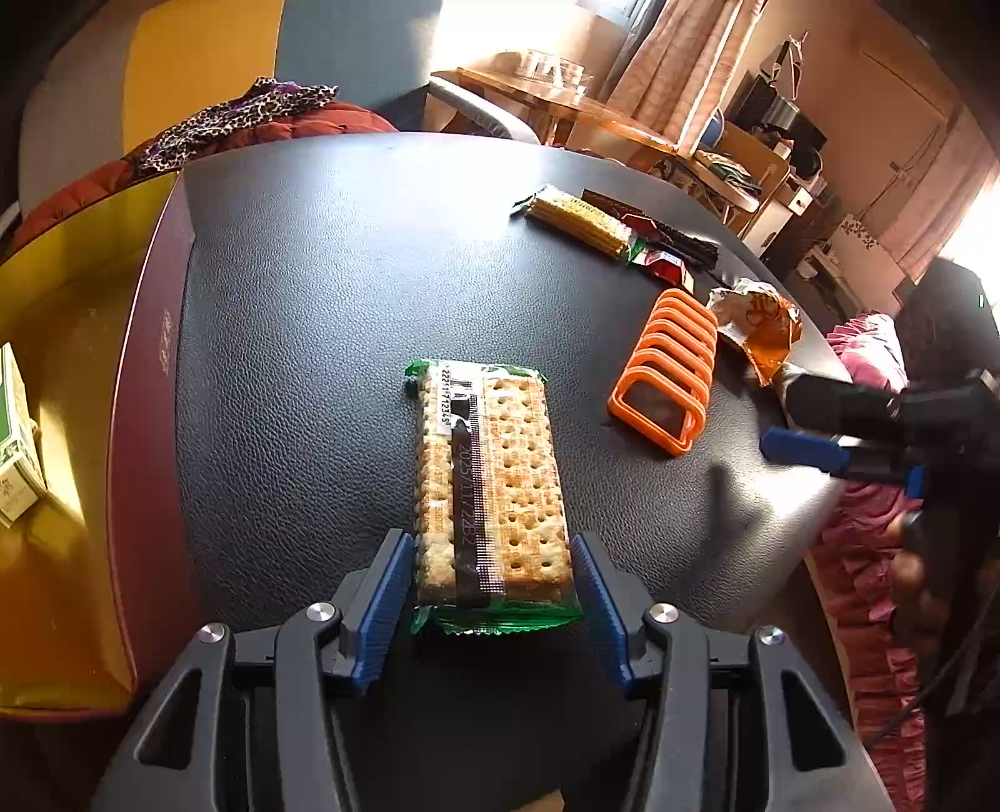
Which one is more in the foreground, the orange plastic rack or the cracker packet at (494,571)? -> cracker packet
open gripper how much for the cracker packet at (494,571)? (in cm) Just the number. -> 4.8
